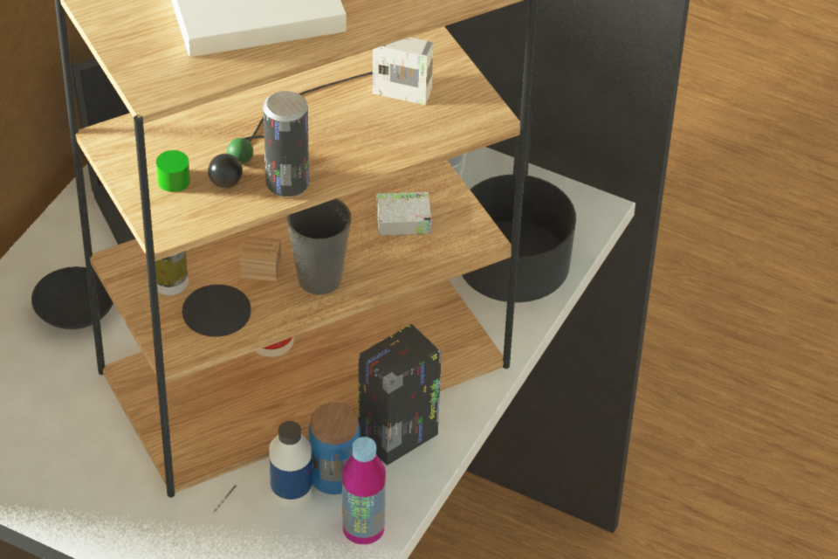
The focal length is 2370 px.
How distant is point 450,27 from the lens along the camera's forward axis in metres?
3.604

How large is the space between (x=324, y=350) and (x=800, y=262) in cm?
167.0

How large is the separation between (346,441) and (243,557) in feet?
0.662

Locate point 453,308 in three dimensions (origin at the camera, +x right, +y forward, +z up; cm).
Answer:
(4.9, 337.6, -4.2)

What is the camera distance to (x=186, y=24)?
2.723m

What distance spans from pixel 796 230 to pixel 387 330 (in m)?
1.658

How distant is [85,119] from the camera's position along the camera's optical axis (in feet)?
11.306

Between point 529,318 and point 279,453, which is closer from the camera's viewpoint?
point 279,453

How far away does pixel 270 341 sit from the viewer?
3032 millimetres

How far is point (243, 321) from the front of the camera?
304.3cm

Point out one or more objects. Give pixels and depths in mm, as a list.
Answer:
- coaster (216, 310): 3055 mm
- box (399, 393): 3100 mm

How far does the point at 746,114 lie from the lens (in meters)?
5.015

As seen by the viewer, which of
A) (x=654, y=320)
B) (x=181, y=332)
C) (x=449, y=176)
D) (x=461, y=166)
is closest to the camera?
(x=181, y=332)

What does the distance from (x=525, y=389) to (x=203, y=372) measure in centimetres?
94.6

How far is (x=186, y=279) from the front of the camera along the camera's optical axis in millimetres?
3080

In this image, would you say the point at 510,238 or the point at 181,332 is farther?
the point at 510,238

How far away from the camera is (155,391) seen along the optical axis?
325.7 cm

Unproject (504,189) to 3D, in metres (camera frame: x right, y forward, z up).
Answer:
(0.125, 3.464, 0.131)
